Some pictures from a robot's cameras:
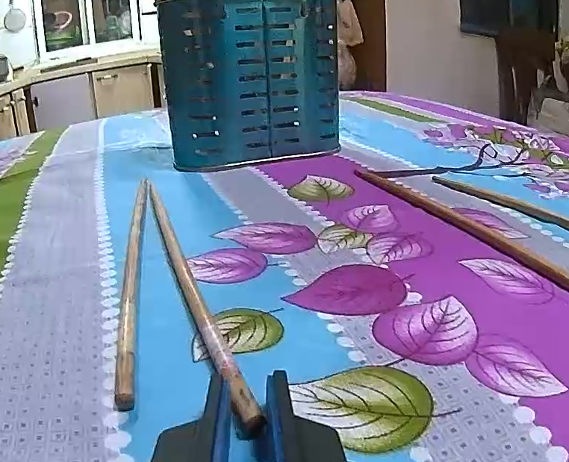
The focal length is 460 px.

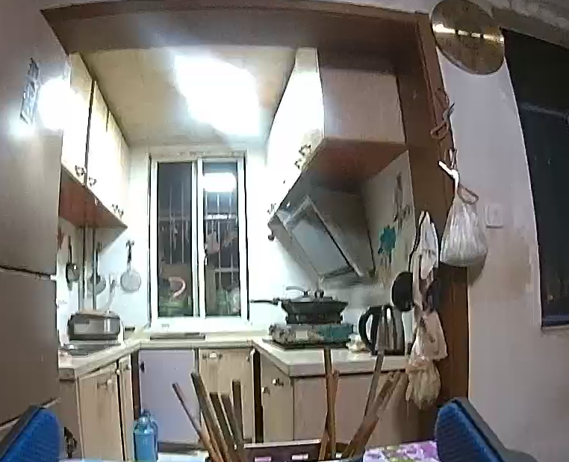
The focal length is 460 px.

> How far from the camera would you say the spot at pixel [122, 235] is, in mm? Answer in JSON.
{"value_mm": 3418}
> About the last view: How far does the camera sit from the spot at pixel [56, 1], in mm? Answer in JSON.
{"value_mm": 1446}
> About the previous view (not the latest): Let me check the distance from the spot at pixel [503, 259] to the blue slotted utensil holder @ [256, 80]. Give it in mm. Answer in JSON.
{"value_mm": 225}
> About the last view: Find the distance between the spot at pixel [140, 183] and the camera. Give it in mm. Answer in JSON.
{"value_mm": 3532}
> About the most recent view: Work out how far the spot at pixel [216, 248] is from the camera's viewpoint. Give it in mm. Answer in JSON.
{"value_mm": 3694}
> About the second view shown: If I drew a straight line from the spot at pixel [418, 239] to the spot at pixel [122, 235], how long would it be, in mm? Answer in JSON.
{"value_mm": 2495}
